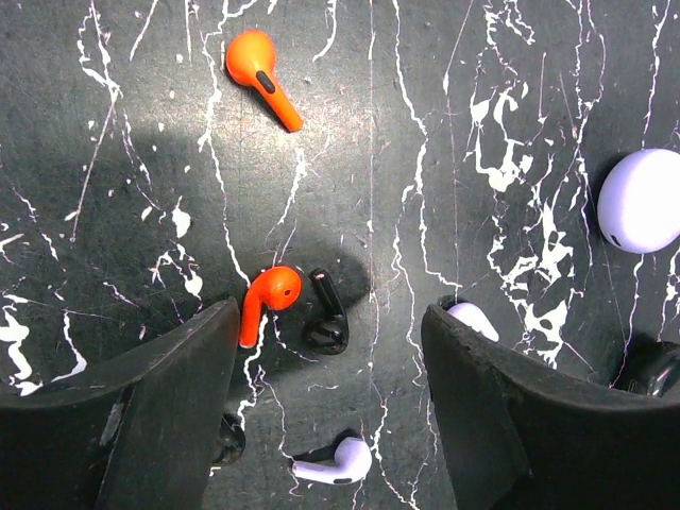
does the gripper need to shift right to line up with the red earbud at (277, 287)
no
